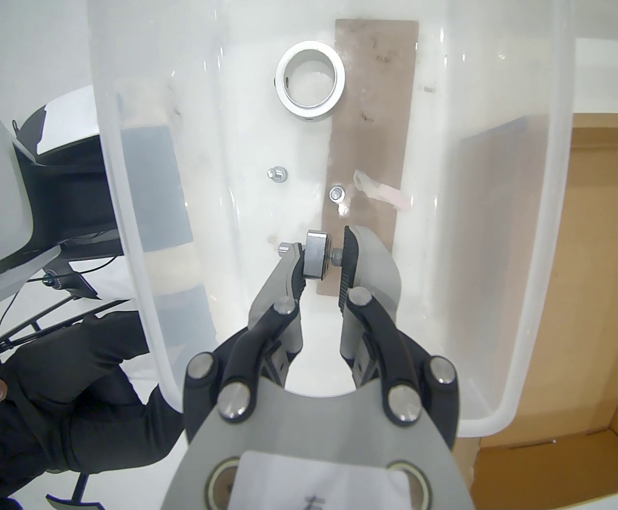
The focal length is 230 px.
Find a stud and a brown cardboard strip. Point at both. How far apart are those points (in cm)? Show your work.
Stud: at (316, 260), depth: about 12.0 cm
Brown cardboard strip: at (376, 97), depth: about 16.9 cm
Offset in the image plane: about 12.5 cm
Depth offset = 16.9 - 12.0 = 4.9 cm
Distance = sqrt(offset in the image plane^2 + depth offset^2) = sqrt(12.5^2 + 4.9^2) = 13.4 cm
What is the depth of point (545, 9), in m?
0.08
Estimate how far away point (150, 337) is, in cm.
11.9
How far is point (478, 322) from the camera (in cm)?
14.5
